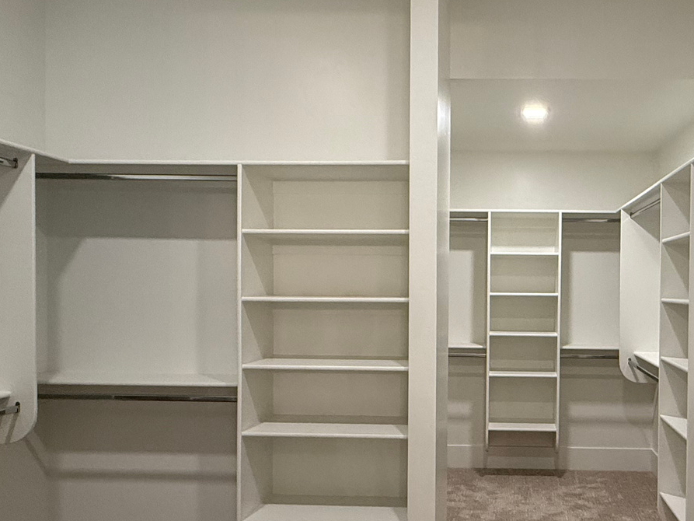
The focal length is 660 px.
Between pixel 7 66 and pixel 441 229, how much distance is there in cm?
218

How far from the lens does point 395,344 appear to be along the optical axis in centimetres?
340

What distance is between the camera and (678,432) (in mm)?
2690

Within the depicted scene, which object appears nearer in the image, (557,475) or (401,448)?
(401,448)

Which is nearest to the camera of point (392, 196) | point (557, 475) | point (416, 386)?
point (416, 386)

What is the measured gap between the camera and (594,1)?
3258 mm

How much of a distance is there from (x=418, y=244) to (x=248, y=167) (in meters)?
0.88

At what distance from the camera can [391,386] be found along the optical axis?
3.38 metres

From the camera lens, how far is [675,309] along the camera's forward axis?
2973 mm

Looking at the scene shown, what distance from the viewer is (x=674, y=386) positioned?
2.95 meters

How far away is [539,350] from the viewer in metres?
5.13

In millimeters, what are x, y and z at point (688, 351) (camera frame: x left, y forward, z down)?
(-1416, 2501, 380)

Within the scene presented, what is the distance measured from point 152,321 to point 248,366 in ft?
2.56

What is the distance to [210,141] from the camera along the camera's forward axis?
11.8 ft

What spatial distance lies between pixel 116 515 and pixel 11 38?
2.38 meters

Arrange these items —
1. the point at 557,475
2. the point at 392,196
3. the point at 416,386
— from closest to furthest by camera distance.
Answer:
the point at 416,386 → the point at 392,196 → the point at 557,475

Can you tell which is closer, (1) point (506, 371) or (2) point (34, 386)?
(2) point (34, 386)

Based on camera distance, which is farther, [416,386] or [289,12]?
[289,12]

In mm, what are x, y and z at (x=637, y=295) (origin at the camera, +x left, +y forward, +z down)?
(-2021, 4282, 243)

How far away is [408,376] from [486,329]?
2.08 meters

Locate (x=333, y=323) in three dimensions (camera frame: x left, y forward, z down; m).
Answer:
(0.04, 3.47, 0.33)

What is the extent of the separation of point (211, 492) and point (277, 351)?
0.79 metres

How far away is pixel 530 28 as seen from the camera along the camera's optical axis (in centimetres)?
332
